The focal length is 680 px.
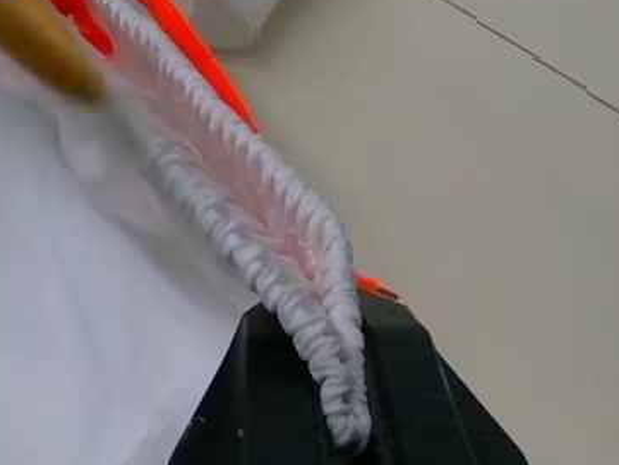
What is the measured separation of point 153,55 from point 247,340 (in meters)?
0.05

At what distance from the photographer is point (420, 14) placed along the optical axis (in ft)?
0.90

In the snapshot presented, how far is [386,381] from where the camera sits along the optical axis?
66 millimetres

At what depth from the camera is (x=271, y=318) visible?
0.234 ft

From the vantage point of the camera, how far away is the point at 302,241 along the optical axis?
79 millimetres

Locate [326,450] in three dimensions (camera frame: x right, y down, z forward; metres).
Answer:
(0.002, 0.020, 0.061)

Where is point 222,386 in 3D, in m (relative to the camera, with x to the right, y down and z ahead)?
(-0.009, 0.015, 0.065)

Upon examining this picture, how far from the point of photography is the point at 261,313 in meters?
0.07

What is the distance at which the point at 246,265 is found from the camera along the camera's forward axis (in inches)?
2.96

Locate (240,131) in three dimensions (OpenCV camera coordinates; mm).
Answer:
(-8, -13, 84)

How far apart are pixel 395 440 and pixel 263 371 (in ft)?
0.04

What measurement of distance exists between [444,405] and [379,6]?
0.773 ft

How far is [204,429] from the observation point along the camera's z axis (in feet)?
0.20

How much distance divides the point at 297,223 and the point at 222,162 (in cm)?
1.5

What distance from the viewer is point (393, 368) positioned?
0.221ft

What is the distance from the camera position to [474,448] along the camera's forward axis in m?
0.06

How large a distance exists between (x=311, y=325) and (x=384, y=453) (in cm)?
1.5
